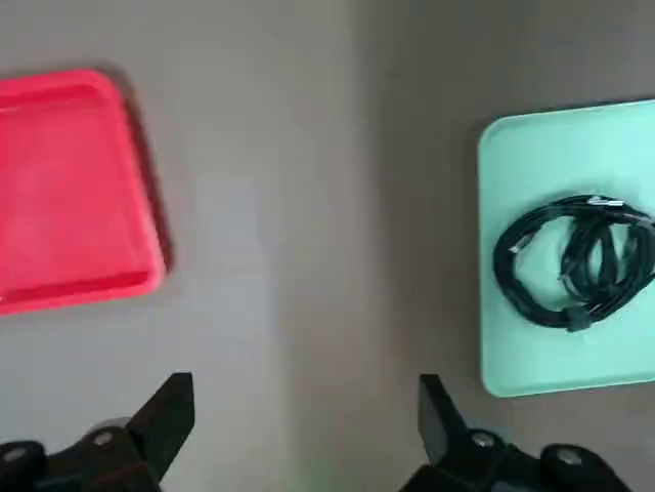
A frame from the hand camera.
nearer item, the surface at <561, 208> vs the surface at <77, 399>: The surface at <561, 208>.
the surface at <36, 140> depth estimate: 47 cm.
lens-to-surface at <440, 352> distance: 55 cm.
